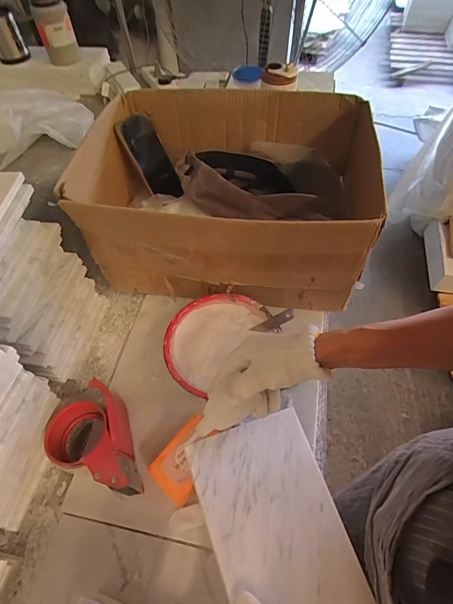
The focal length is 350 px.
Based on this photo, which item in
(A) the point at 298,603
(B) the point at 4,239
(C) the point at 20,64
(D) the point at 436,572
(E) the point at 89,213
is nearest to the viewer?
(D) the point at 436,572

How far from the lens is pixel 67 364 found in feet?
1.732

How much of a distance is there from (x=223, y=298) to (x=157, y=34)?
223.3 cm

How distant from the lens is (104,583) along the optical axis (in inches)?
15.61

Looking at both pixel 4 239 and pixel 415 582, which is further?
pixel 4 239

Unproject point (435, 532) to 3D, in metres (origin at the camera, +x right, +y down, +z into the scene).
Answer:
(0.183, 0.202, 0.310)

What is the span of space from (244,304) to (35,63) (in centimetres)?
108.7

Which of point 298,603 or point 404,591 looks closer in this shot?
point 404,591

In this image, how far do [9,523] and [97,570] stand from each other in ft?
0.396

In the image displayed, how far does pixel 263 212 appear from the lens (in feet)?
1.950

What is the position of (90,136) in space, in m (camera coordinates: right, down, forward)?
(-0.209, -0.255, 0.543)

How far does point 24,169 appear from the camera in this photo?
0.851m

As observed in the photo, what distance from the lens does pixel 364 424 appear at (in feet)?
4.038

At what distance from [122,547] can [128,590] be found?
41mm

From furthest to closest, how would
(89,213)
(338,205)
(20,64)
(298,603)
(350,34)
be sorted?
(350,34)
(20,64)
(338,205)
(89,213)
(298,603)

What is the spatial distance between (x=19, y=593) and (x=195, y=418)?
273 millimetres

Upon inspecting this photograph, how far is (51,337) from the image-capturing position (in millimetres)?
500

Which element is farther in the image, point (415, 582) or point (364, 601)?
point (364, 601)

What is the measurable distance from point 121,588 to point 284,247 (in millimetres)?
443

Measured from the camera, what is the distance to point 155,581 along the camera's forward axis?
39.9 centimetres

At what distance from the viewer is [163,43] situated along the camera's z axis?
2.058 metres

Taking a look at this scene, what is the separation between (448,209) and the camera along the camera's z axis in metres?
1.354

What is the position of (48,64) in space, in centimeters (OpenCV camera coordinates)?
(-54.2, -72.1, 107.3)
